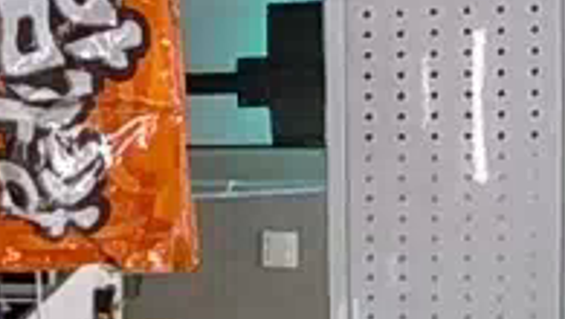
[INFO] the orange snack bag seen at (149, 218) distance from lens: 30 cm
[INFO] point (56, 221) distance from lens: 29 cm
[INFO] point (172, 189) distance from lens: 30 cm
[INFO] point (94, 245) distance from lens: 30 cm
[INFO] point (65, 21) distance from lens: 27 cm
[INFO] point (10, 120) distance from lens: 27 cm
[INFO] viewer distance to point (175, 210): 31 cm
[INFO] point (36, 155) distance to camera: 28 cm
